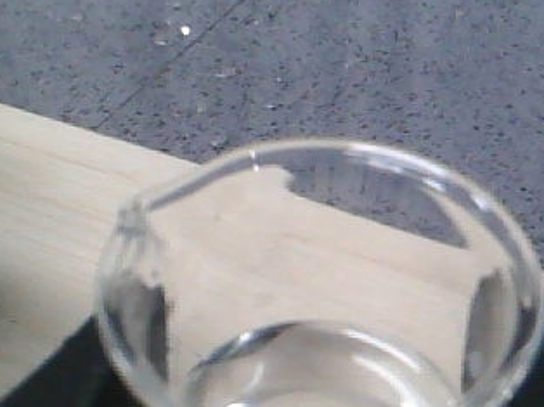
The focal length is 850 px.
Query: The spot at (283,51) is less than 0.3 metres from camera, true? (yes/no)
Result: no
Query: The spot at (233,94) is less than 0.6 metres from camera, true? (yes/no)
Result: yes
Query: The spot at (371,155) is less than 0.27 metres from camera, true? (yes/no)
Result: yes
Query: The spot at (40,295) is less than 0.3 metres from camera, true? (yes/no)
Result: yes
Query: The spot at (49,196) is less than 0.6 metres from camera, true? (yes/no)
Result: yes
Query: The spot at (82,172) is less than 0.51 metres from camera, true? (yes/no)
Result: yes
